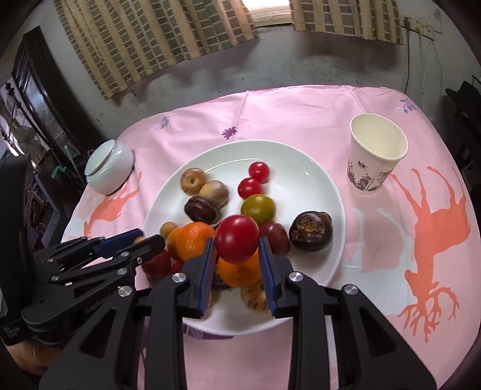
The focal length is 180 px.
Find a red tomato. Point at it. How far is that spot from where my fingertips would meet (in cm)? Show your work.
Where the fingertips would meet: pixel (240, 247), depth ≈ 12.9 cm
Red tomato: pixel (236, 240), depth ≈ 10.9 cm
Forward = object depth - fingertip depth = 10.9 - 12.9 = -2.0 cm
Right of the fingertips ≈ -0.2 cm
Down from the fingertips ≈ -1.0 cm
Total distance = √(forward² + right² + down²) = √((-2.0)² + (-0.2)² + (-1.0)²) = 2.2 cm
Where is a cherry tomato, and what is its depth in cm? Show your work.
Location: (258, 169)
Edge pixels: (250, 165), (268, 177)
Size in the image = √((268 - 250)² + (177 - 165)²) = 22 px
True size ≈ 2.9 cm
Distance from the camera = focal length · true size / size in the image = 180 · 2.9 / 22 = 23.7 cm
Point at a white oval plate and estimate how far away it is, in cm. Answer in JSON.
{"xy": [299, 186], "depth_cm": 22.9}
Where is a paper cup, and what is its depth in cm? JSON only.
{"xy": [378, 142], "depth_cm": 17.3}
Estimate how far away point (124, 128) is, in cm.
107.0
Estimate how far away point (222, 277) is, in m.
0.155
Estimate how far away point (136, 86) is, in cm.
80.6
